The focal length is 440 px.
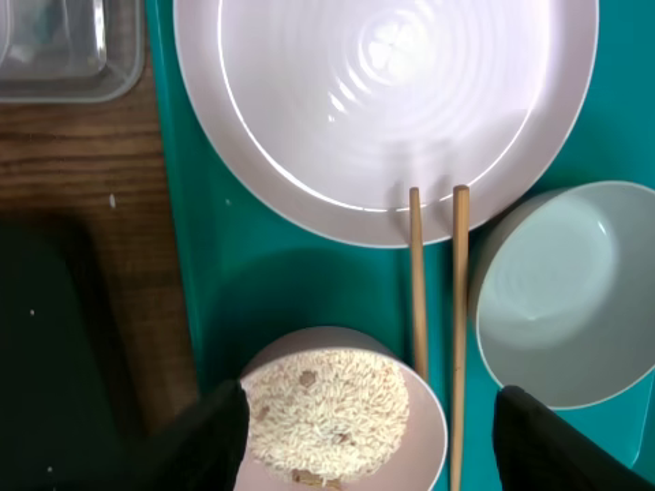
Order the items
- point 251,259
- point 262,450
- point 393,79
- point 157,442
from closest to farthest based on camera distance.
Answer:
point 157,442, point 393,79, point 251,259, point 262,450

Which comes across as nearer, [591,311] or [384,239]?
[384,239]

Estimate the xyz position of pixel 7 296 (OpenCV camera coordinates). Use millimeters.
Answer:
(-152, 24, 227)

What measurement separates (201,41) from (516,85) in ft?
0.481

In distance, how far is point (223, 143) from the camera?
196mm

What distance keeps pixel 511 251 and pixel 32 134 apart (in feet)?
0.785

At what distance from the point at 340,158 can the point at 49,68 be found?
4.92 inches

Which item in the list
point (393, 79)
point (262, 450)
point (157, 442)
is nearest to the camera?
point (157, 442)

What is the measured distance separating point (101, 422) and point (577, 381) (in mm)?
261

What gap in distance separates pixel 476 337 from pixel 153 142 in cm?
17.6

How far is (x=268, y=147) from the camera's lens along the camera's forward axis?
0.210m

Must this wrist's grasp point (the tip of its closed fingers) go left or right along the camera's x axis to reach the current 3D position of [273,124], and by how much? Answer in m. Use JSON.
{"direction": "left", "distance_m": 0.033}

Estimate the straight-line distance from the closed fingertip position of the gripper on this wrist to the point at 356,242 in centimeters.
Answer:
12.0

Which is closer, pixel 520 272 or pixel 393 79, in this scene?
pixel 393 79

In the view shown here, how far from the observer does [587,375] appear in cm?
23.0

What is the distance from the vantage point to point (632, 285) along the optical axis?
233 millimetres

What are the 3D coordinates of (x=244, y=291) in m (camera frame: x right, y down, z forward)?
(-0.042, 0.024, 0.236)

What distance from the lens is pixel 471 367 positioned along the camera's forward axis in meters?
0.261

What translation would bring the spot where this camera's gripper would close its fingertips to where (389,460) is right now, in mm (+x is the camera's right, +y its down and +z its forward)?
(27, 89, 155)

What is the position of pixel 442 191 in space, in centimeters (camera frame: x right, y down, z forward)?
(6.0, -2.8, 22.4)

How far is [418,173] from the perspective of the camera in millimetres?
221

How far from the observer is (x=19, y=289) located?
0.741ft

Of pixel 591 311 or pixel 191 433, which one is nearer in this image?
pixel 191 433

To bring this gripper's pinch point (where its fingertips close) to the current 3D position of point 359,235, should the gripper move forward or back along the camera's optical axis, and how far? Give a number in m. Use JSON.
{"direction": "forward", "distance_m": 0.118}

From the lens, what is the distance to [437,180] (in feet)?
0.730

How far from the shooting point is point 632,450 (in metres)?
0.294

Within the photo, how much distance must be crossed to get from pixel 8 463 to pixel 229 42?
24.7 cm
